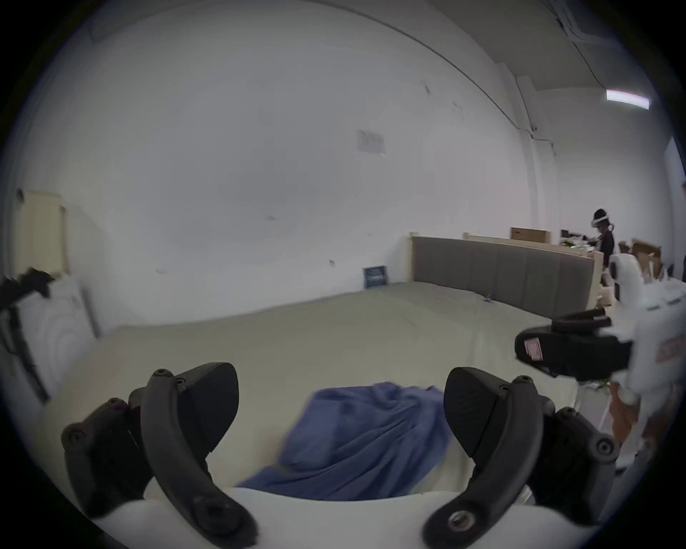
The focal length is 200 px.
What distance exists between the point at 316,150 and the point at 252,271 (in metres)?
0.79

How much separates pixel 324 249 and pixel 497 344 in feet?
3.22

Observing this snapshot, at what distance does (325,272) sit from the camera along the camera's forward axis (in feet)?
3.93

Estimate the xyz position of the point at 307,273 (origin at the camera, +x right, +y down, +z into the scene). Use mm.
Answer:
(-208, -8, 1149)

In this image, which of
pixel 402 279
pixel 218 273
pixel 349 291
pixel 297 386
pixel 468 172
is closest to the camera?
pixel 297 386

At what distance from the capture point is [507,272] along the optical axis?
76.2cm

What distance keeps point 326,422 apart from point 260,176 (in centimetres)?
109.4

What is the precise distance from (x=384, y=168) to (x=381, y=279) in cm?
78.3

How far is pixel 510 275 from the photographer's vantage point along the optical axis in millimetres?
753

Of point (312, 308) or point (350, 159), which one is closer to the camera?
point (312, 308)

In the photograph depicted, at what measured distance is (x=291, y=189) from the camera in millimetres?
1027

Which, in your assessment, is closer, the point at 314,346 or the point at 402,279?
the point at 314,346

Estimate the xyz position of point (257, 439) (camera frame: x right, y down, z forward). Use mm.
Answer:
(-168, 318, 285)

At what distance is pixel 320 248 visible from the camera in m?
1.16

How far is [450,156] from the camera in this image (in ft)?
5.05

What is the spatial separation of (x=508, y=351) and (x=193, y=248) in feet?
4.56

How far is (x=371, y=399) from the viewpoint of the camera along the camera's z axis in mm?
382

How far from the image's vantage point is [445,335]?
63.5cm

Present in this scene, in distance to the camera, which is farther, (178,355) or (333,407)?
(178,355)

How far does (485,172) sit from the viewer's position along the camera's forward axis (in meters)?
1.85

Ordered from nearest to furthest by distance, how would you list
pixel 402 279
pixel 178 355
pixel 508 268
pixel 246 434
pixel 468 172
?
pixel 246 434, pixel 178 355, pixel 508 268, pixel 402 279, pixel 468 172

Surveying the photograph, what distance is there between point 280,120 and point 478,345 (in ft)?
4.67

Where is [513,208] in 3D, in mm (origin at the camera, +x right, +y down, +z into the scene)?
(2712, -1063, 2378)
